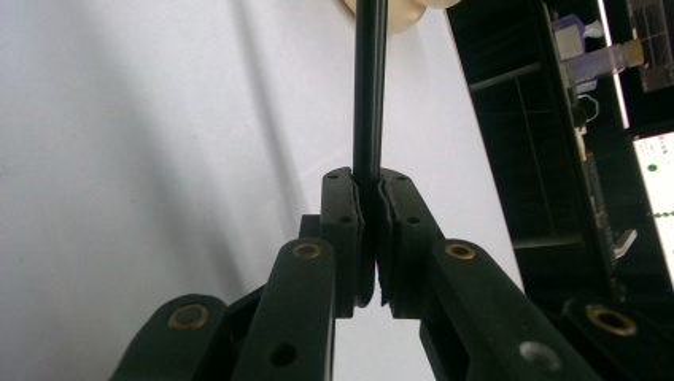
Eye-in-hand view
The spot at pixel (555,261) or the spot at pixel (650,172), farther from camera?
Answer: the spot at pixel (555,261)
The spot at pixel (83,178) or the spot at pixel (553,229), farther from camera?
Answer: the spot at pixel (553,229)
The spot at pixel (542,262) or the spot at pixel (64,116), farther from camera?
Answer: the spot at pixel (542,262)
what's the real distance the spot at pixel (650,172) to the spot at pixel (77,245)
Answer in feet. No need to be exact. Don't use digits.
Answer: five feet
I'm wondering how far the spot at pixel (64,116) is from the spot at pixel (555,261). Answer in feet. No need to be exact. Don't use digits.
Answer: six feet
